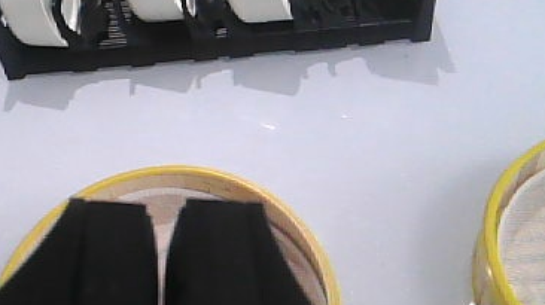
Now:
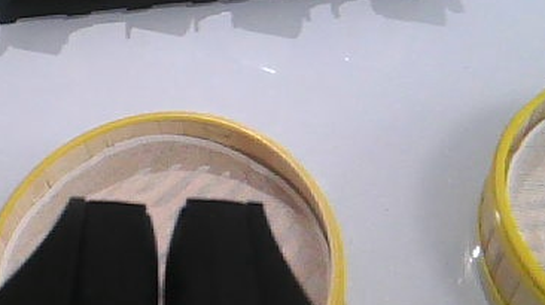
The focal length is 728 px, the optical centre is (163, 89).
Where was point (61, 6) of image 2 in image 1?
[69, 63]
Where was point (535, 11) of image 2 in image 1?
[524, 71]
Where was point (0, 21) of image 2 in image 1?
[9, 77]
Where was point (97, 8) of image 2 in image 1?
[103, 65]
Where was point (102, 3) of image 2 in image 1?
[107, 61]
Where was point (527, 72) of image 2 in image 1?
[517, 130]
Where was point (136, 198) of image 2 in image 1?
hidden
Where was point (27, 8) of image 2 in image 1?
[36, 64]
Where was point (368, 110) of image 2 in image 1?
[364, 166]
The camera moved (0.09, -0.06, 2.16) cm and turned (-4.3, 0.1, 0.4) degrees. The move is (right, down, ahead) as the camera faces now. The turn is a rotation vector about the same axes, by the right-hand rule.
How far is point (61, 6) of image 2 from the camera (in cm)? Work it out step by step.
In image 1: (69, 63)
Lens distortion: small
With the camera's turn undone = (69, 63) rotated by (4.3, -0.1, -0.4) degrees = (67, 9)
Parallax in x = 67 - 61 = 6 px, too small to triangulate
Depth by eye ≈ 67.8 cm
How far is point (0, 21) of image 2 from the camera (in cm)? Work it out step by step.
In image 1: (9, 77)
Lens distortion: small
With the camera's turn undone = (9, 77) rotated by (4.3, -0.1, -0.4) degrees = (7, 23)
Parallax in x = 7 - 0 = 7 px, too small to triangulate
Depth by eye ≈ 68.8 cm
